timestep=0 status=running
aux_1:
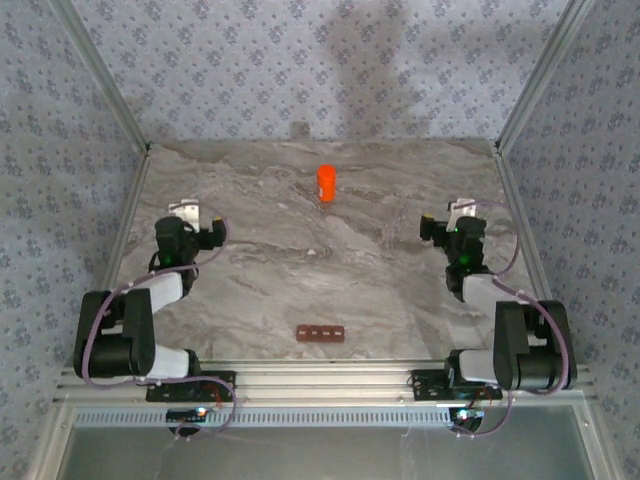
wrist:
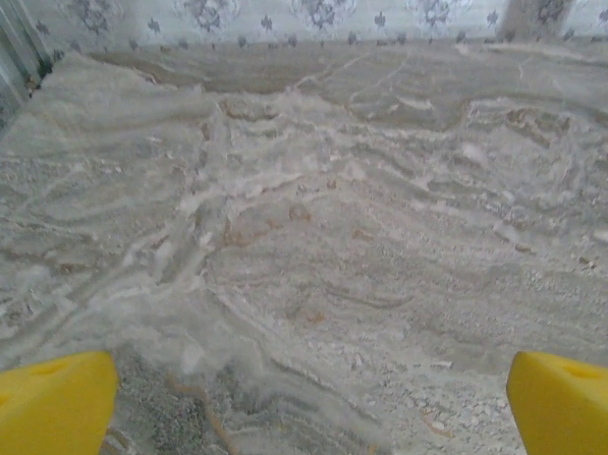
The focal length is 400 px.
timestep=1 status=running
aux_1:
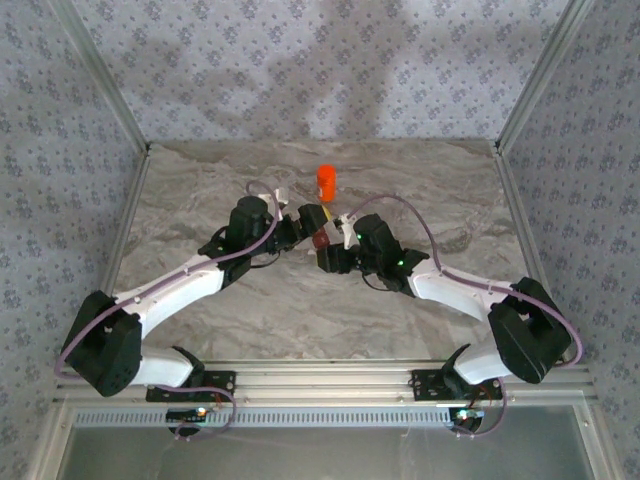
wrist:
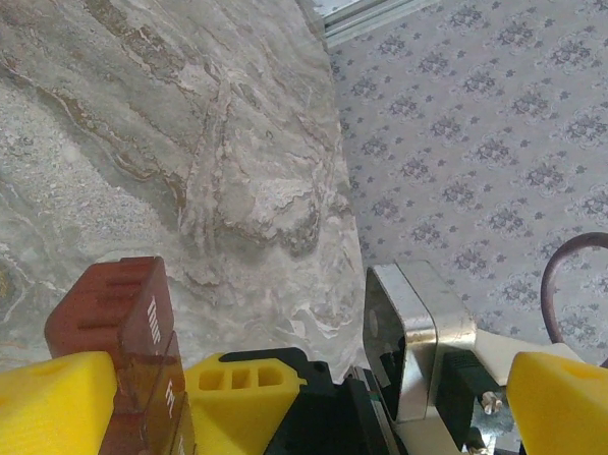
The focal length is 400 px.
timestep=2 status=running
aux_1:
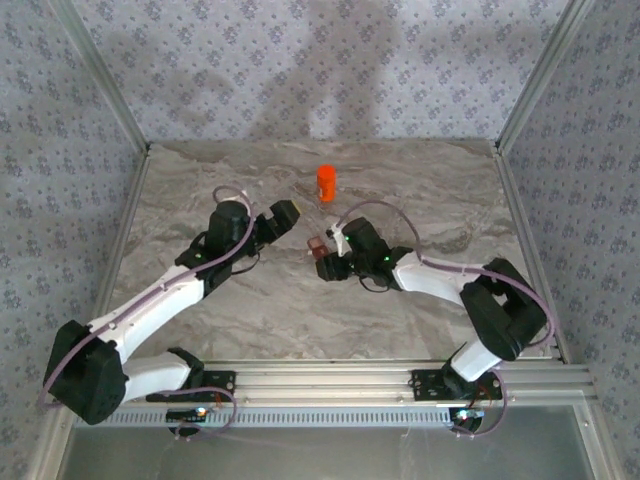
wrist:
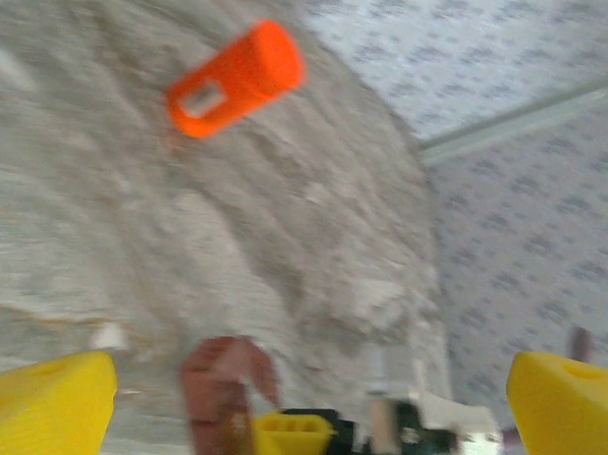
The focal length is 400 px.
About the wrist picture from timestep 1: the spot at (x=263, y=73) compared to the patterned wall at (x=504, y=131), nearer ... spot at (x=263, y=73)
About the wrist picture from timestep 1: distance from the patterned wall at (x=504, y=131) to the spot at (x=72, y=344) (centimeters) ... 68.4
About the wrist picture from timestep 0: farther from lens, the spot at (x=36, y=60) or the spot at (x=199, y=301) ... spot at (x=36, y=60)
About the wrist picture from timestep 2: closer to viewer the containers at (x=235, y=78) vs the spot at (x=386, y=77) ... containers at (x=235, y=78)
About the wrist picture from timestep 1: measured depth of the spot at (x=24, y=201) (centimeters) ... 23.6
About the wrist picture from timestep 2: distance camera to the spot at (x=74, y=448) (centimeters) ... 8.0
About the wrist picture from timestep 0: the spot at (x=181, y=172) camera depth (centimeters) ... 28.8
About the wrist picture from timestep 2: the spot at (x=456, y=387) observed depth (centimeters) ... 72.2
